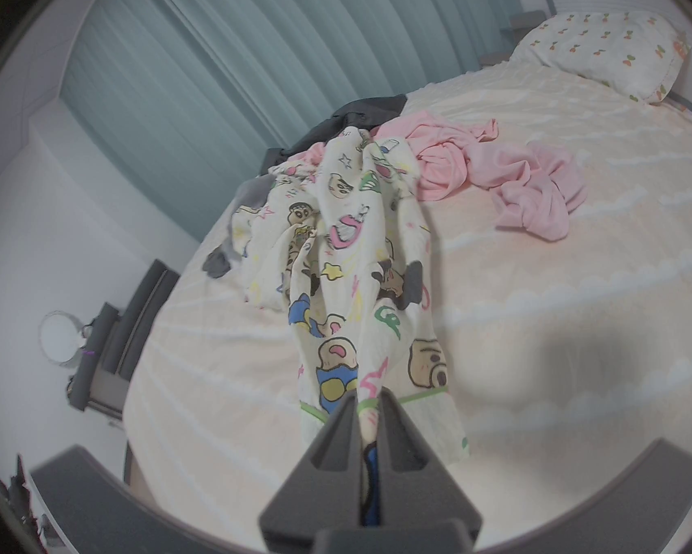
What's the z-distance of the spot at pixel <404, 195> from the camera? The spot at pixel <404, 195> sits about 17.5 centimeters away.
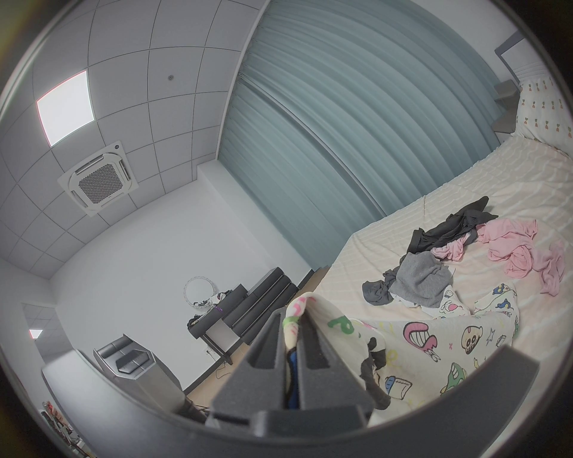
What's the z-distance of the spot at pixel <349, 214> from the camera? The spot at pixel <349, 214> sits about 172.8 centimeters away.
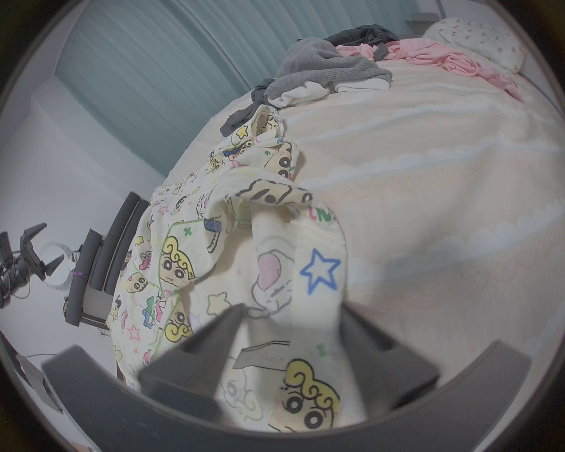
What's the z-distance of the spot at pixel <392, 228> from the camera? The spot at pixel <392, 228> sits about 7.8 centimeters away.
